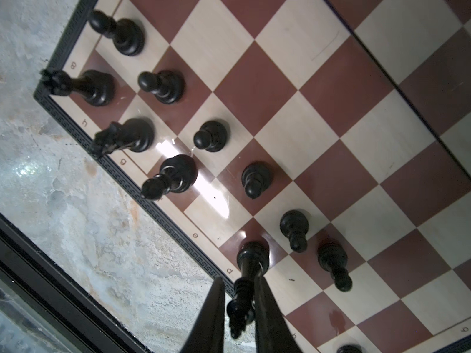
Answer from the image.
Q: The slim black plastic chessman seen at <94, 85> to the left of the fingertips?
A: yes
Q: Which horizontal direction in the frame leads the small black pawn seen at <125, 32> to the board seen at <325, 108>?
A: right
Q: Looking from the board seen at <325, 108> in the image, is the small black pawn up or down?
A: up
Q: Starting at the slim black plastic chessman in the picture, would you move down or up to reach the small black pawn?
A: up
